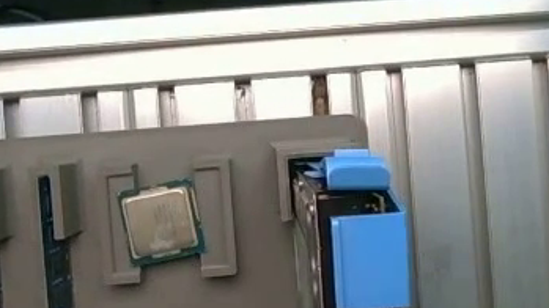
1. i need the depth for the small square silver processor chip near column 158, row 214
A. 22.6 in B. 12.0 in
B
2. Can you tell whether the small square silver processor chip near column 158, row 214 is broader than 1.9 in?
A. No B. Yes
A
